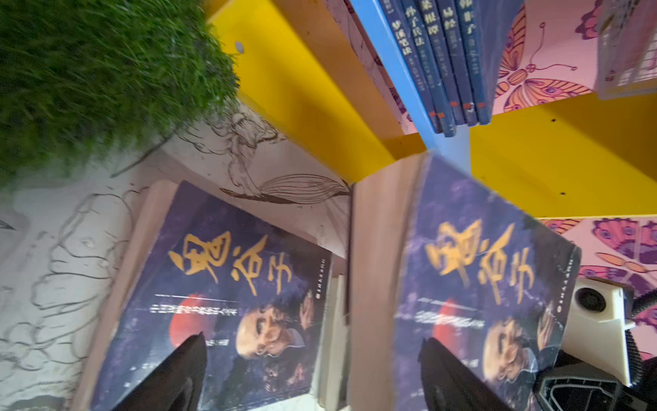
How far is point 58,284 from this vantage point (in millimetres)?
129

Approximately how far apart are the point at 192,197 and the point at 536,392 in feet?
0.98

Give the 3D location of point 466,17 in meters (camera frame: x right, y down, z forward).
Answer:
(0.080, -0.103, 0.155)

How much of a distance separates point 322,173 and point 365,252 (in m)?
0.22

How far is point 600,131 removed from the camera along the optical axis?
437mm

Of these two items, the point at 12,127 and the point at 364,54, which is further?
the point at 364,54

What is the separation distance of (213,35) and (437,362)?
0.678 ft

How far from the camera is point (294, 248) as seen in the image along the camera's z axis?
26.2 cm

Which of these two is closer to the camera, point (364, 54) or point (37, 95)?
point (37, 95)

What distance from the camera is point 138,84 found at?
5.35 inches

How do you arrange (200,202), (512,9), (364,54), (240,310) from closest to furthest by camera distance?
(200,202) < (240,310) < (512,9) < (364,54)

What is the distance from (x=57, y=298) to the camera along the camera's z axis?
0.13 m

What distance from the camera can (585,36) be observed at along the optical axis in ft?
1.59

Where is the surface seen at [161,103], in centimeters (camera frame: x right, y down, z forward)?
(-10.0, -5.7, 14.6)

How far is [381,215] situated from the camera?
0.13 metres

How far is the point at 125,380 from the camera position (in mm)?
127

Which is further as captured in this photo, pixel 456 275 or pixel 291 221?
pixel 291 221

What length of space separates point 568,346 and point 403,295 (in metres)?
0.27

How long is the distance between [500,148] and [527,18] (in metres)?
0.21

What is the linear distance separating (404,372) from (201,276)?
5.34 inches

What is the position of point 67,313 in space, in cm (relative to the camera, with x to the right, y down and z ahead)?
(-14.5, 5.6, 13.1)

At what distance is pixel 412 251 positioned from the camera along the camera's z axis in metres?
0.13

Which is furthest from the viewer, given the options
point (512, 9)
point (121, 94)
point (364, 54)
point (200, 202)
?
point (364, 54)
